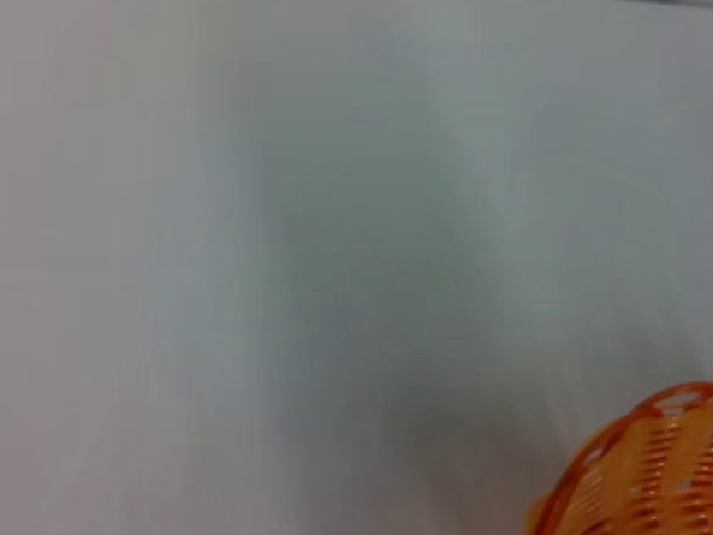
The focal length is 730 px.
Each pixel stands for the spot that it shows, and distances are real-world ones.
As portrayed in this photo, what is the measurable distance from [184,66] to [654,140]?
10.06 inches

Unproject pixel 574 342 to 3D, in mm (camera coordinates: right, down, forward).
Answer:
(93, 32, 317)

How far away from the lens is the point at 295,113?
0.995 ft

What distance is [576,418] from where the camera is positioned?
0.301 m

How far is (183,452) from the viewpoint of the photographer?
226 millimetres

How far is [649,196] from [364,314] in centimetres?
18.8

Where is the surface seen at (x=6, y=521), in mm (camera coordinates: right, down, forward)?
(-95, 69, 198)

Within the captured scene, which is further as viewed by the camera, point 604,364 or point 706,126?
point 706,126

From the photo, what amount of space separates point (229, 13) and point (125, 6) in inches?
1.68

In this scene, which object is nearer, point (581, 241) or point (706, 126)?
point (581, 241)

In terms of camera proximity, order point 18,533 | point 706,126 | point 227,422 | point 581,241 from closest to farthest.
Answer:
point 18,533
point 227,422
point 581,241
point 706,126

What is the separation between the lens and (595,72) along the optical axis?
40.6cm

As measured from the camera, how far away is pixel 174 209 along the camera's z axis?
260mm

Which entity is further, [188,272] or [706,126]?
[706,126]

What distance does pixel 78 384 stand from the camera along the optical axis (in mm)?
221

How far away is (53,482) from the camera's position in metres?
0.207

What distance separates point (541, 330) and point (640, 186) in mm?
118

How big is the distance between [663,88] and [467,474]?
275 mm

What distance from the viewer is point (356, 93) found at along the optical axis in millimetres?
323

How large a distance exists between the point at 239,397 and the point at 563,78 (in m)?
0.253

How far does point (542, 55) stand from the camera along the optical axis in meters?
0.392

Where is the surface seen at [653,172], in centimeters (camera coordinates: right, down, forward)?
(15.5, -5.0, 39.1)

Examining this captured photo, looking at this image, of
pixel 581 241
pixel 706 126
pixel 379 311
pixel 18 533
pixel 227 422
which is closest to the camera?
pixel 18 533
